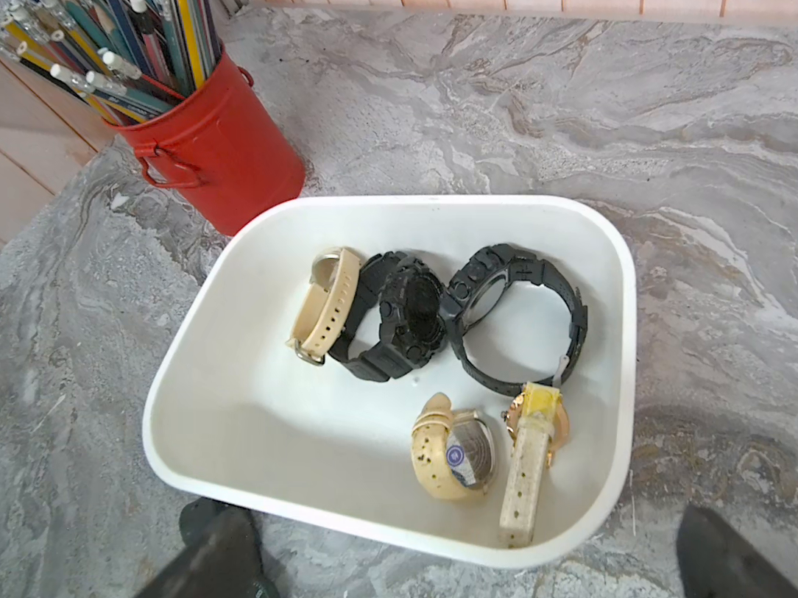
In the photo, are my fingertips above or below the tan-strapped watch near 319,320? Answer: Below.
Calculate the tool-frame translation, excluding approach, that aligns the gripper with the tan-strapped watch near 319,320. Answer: Left 3.6 inches, then down 3.0 inches.
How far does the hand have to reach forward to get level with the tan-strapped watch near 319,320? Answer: 7.3 inches.
